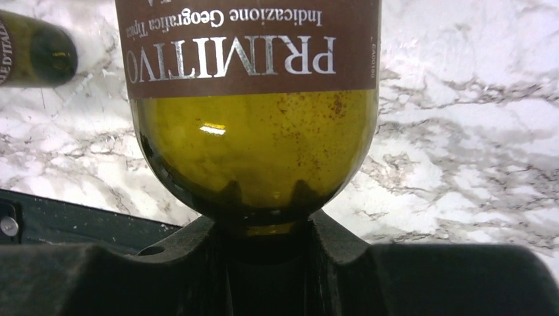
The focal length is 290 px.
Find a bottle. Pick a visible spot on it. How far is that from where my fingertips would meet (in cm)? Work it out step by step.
Where the fingertips would meet: at (271, 196), depth: about 14.9 cm
Bottle: at (37, 49), depth: about 28.7 cm
Forward = object depth - fingertip depth = 28.7 - 14.9 = 13.8 cm
Right of the fingertips: about -24.2 cm
Down from the fingertips: about -13.2 cm
Straight-line distance = sqrt(forward^2 + right^2 + down^2) = sqrt(13.8^2 + (-24.2)^2 + (-13.2)^2) = 30.8 cm
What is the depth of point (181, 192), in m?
0.085
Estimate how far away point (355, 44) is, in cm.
7.6
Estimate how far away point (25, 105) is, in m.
0.360
